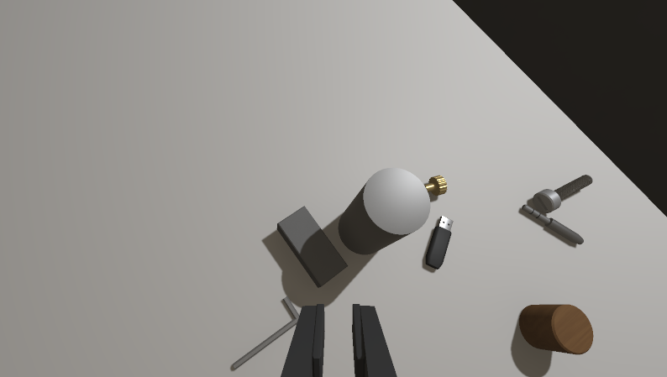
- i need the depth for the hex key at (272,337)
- 254 millimeters.
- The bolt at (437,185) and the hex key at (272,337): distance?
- 199 millimeters.
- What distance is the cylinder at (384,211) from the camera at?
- 216 millimeters.
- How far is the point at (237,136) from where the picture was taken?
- 311 millimeters.
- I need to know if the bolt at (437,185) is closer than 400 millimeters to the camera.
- Yes.
